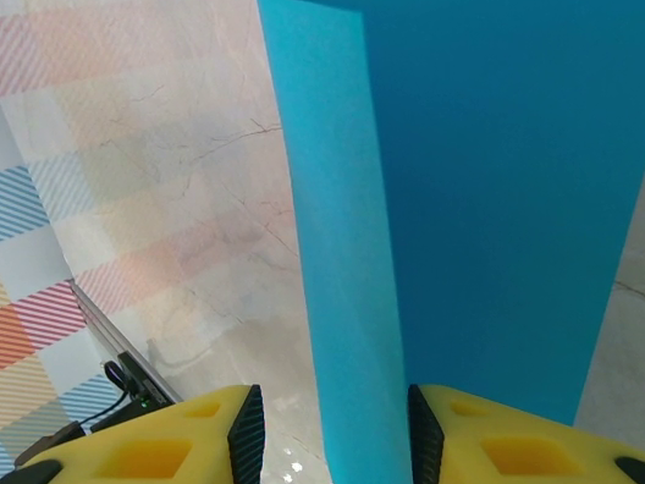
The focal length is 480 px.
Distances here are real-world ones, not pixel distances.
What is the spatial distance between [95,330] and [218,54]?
614mm

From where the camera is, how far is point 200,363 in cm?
32.8

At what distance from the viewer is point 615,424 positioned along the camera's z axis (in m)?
0.10

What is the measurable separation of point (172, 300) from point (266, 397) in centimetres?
10.2

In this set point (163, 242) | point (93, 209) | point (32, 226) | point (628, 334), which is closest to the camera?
point (628, 334)

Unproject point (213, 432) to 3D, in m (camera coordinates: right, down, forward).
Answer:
(-0.016, 0.028, 0.072)

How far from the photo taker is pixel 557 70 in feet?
0.24

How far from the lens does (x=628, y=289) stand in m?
0.09

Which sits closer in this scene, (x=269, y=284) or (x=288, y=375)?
(x=269, y=284)

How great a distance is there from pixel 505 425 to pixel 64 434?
1.546 feet

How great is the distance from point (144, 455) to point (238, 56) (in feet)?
0.39

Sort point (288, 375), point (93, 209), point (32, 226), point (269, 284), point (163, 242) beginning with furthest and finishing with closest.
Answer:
point (32, 226) > point (93, 209) > point (163, 242) > point (288, 375) > point (269, 284)

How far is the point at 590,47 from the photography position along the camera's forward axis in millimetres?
71

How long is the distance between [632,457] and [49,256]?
0.75 meters

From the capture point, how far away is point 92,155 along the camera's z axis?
32.6cm

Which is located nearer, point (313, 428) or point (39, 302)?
point (313, 428)

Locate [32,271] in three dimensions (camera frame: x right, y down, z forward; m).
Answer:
(-0.405, 0.042, 0.671)

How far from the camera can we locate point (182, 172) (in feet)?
0.72

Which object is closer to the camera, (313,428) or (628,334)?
(628,334)

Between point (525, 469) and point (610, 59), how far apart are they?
6.2 cm

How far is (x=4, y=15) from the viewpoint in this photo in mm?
358

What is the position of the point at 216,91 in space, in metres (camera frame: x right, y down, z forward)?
(-0.037, -0.053, 0.167)

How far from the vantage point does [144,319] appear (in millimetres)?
406
